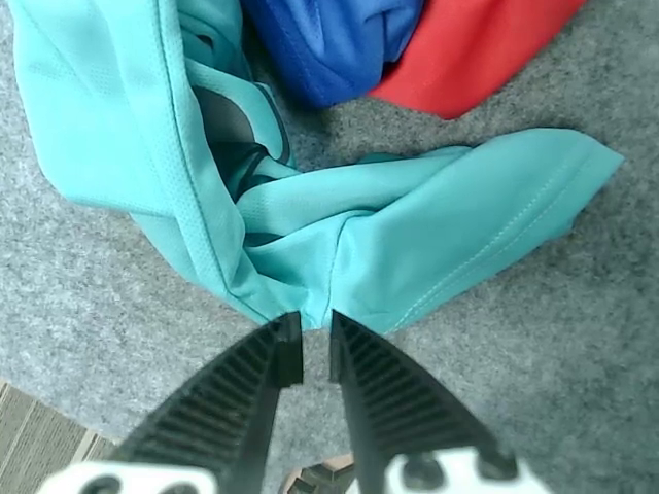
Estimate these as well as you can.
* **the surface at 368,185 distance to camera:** 176 mm
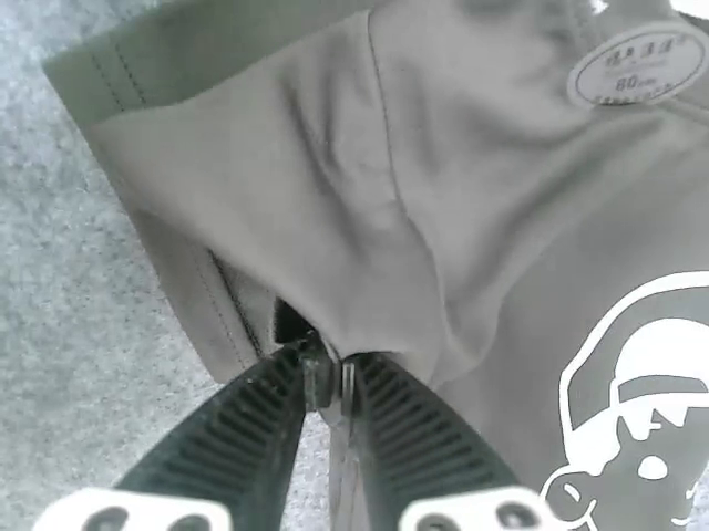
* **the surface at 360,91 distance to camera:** 143 mm
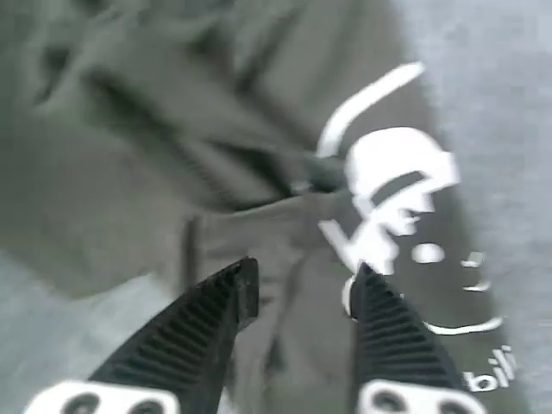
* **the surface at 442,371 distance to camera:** 84 mm
